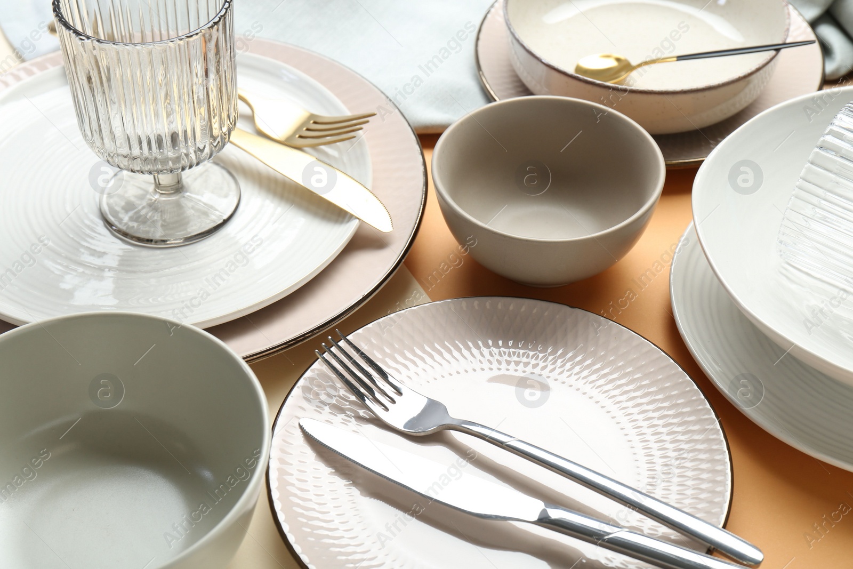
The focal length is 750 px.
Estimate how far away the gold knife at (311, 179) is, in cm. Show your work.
Edges: (234, 130), (392, 220)
Actual size across the view ≈ 13.6 cm
Apparent size = sqrt((392 - 234)^2 + (220 - 130)^2) = 182 px
Depth = focal length * actual size / apparent size = 750 * 13.6 / 182 = 56.0 cm
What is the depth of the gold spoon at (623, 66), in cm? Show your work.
Edges: (580, 59), (815, 42)
Actual size across the view ≈ 21.1 cm
Apparent size = sqrt((815 - 580)^2 + (59 - 42)^2) = 236 px
Depth = focal length * actual size / apparent size = 750 * 21.1 / 236 = 67.1 cm
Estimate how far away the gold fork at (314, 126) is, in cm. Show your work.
Edges: (237, 91), (376, 114)
Actual size across the view ≈ 11.1 cm
Apparent size = sqrt((376 - 237)^2 + (114 - 91)^2) = 141 px
Depth = focal length * actual size / apparent size = 750 * 11.1 / 141 = 59.0 cm
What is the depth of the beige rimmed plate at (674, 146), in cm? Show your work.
Edges: (477, 72), (823, 81)
Actual size across the view ≈ 31.8 cm
Apparent size = sqrt((823 - 477)^2 + (81 - 72)^2) = 346 px
Depth = focal length * actual size / apparent size = 750 * 31.8 / 346 = 68.9 cm
